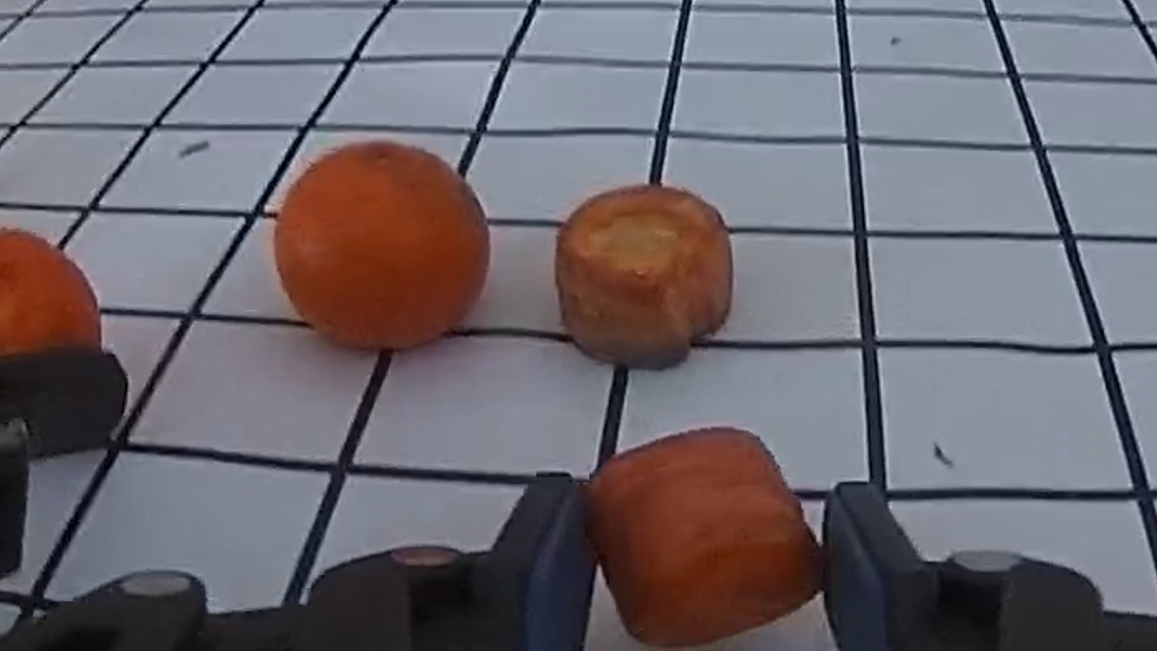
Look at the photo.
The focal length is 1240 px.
A grasp on the small orange fruit at pixel (381, 231) requires a jaw opening of about 4.4 cm.
Checking the small orange fruit at pixel (381, 231) against the orange-red fruit at pixel (702, 537), the one with less depth is the orange-red fruit.
